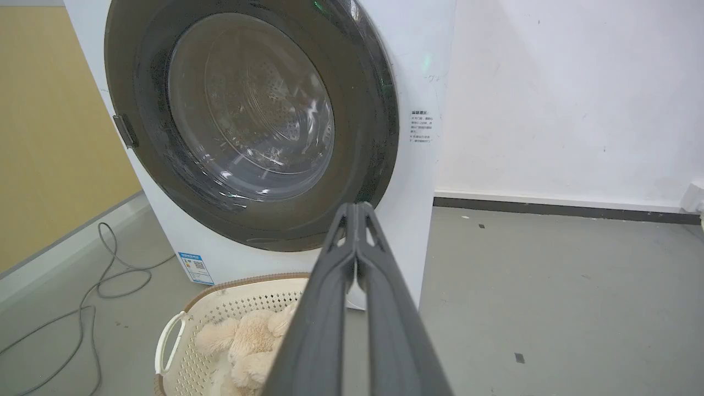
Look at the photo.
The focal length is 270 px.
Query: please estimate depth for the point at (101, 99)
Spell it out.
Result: Ninety-four centimetres
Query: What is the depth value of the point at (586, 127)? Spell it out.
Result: Seventy-seven centimetres
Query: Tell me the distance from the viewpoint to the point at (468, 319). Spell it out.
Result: Sixty-four centimetres
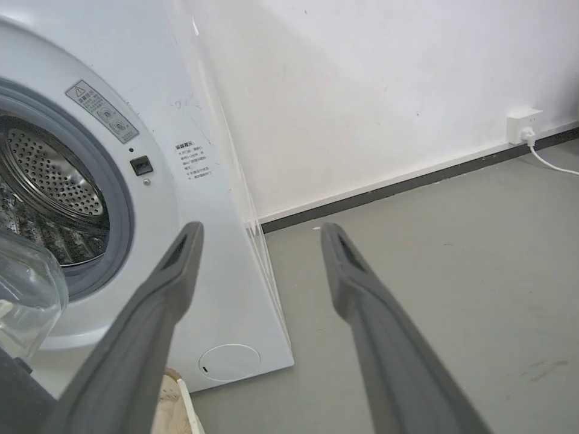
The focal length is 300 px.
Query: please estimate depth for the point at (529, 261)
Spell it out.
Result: Seventy centimetres
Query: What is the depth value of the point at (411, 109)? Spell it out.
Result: Ninety centimetres
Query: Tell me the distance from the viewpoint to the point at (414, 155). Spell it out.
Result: Ninety-seven centimetres
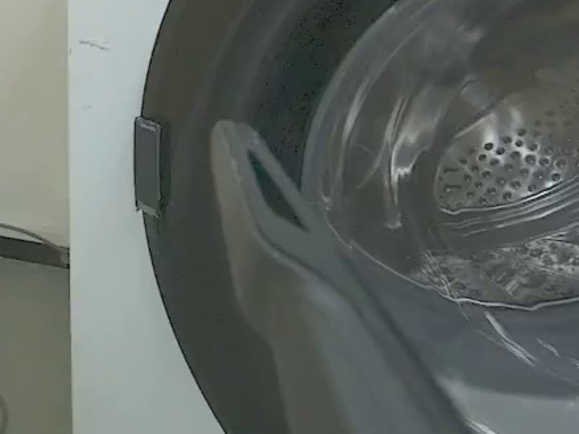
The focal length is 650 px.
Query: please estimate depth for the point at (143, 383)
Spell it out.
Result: Fifty-one centimetres
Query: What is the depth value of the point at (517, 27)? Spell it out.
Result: Forty-one centimetres
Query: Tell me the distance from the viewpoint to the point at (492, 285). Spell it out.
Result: Fifty-one centimetres
